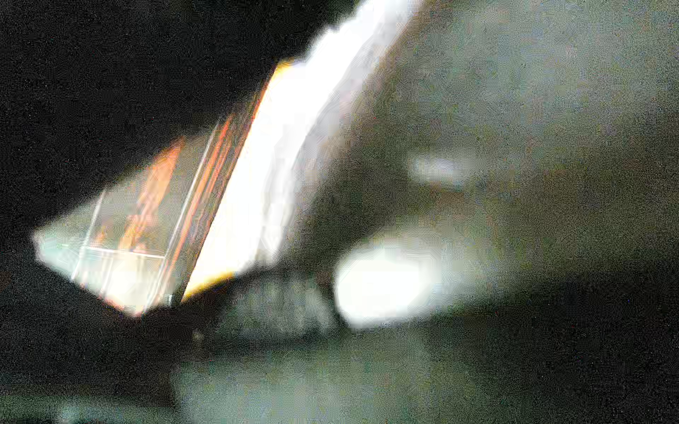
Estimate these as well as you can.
(1) does the point at <167, 276> sit closer to the lens than the point at <348, 329> does
Solution: no
(2) How far would I have to move to get from the point at <62, 257> to the point at <203, 158> in a straight line in metres?
Solution: 0.274
(3) How far is the point at <348, 329> located from the point at <353, 341> in metres?
Solution: 0.004
(4) What's the 3D distance the point at <167, 276> to the point at <131, 237> in metres?
Solution: 0.102
(5) Along the viewing direction, how far away is the point at <131, 237> in metres?
Solution: 0.442
(6) Say whether the point at <215, 178> sits closer to the lens than the point at <353, 341> does.
Solution: no
(7) Find the depth of the point at <203, 158>. Use metres.
Solution: 0.458
